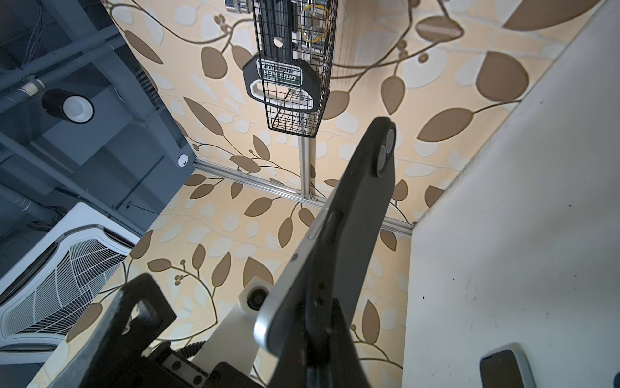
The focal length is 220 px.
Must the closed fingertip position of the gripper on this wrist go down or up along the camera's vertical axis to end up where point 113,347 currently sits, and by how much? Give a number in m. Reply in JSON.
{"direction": "down", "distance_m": 0.034}

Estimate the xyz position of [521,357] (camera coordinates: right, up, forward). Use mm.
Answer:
(233, -181, 249)

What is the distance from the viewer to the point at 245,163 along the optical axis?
34.68 inches

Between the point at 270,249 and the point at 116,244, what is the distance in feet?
6.54

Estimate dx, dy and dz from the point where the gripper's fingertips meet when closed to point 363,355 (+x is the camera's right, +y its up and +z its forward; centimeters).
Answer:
(13.4, -40.7, 54.2)

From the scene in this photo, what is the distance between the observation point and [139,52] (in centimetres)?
61.6

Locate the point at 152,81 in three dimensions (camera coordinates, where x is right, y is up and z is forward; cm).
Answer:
(-52.8, 31.9, 69.2)

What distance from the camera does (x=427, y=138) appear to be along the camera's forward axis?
0.53 m

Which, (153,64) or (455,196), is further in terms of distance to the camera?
(153,64)

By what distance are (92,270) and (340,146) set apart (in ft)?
7.68

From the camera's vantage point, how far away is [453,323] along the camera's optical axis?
402 mm

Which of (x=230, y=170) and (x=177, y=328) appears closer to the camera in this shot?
(x=177, y=328)

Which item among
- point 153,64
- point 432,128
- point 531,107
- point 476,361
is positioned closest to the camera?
point 476,361

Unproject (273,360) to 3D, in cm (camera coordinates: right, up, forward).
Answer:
(-13.0, -46.2, 62.6)

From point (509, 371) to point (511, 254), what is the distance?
136 mm

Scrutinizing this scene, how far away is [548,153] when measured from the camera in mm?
293

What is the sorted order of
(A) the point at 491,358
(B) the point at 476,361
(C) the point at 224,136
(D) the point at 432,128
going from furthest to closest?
1. (C) the point at 224,136
2. (D) the point at 432,128
3. (B) the point at 476,361
4. (A) the point at 491,358

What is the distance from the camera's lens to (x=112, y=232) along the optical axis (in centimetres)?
187.4

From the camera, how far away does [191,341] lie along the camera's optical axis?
25.25 inches

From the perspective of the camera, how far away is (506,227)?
33.4 cm

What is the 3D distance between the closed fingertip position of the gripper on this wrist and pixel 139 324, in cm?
13.9

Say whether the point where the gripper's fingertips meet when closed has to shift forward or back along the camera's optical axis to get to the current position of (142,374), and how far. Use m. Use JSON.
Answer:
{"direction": "forward", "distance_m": 0.058}

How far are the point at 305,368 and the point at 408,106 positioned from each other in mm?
518

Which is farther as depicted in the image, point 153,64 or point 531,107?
point 153,64

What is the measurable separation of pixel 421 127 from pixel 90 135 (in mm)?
2474

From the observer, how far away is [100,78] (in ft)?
5.90

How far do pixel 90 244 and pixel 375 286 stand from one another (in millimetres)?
2238
